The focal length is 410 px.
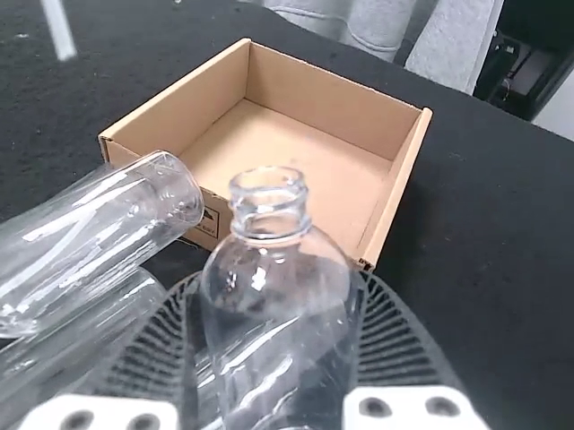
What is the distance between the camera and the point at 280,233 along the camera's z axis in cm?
10.6

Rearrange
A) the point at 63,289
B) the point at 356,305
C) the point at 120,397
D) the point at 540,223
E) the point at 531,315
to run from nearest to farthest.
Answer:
1. the point at 120,397
2. the point at 356,305
3. the point at 63,289
4. the point at 531,315
5. the point at 540,223

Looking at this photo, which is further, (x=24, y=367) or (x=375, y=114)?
(x=375, y=114)

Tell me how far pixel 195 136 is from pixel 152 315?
0.229m

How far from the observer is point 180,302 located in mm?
110

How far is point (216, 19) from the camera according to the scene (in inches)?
17.86

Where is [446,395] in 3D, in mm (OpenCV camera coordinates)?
(32, 36, 79)

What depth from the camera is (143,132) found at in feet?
0.811

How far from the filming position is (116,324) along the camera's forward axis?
189 millimetres

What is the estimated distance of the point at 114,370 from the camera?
86mm

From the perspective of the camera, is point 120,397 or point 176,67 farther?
point 176,67

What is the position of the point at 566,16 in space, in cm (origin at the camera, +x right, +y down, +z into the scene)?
(98.2, -67.0, 139.3)

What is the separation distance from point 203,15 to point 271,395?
0.441m

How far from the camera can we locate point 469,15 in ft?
1.947

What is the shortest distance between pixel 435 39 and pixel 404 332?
0.644m

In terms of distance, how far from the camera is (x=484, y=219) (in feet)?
1.025

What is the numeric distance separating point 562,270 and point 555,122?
1848mm
